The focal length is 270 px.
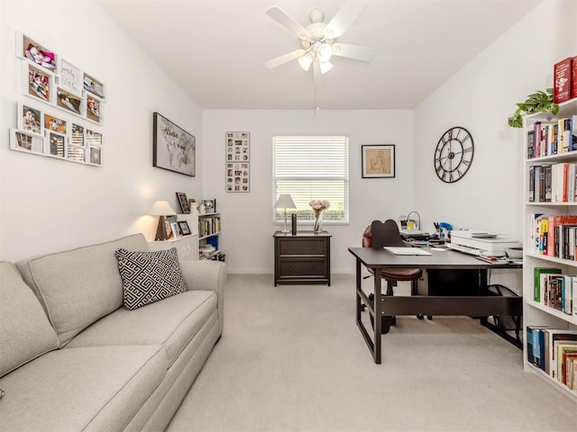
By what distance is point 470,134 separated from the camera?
3010 millimetres

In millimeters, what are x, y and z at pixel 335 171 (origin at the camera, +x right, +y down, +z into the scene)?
(787, -742, 4488)

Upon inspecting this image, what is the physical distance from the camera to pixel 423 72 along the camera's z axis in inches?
126

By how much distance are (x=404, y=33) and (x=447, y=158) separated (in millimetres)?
1684

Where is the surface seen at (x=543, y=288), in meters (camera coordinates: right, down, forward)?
(1.65, 0.47, 1.75)

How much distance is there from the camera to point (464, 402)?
5.09 ft

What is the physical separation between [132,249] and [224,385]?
47.9 inches

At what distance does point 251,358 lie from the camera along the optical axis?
201 centimetres

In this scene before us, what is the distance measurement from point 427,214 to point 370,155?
4.23ft

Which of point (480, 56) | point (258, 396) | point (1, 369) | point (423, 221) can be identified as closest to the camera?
point (1, 369)

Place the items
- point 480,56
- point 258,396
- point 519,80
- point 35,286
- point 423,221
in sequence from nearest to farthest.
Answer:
point 35,286, point 258,396, point 519,80, point 480,56, point 423,221

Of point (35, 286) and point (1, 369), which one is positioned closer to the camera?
point (1, 369)

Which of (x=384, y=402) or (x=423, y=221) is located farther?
(x=423, y=221)

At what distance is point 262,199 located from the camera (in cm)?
448

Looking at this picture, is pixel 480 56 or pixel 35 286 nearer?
pixel 35 286

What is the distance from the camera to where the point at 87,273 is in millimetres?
1604

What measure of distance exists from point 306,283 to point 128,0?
11.6 feet

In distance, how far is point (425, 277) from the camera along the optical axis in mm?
2695

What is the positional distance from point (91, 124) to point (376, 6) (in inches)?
94.0

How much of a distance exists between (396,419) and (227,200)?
370 cm

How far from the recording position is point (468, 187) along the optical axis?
307cm

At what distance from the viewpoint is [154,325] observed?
151 cm

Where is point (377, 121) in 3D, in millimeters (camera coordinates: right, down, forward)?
(1463, -1567, 4449)
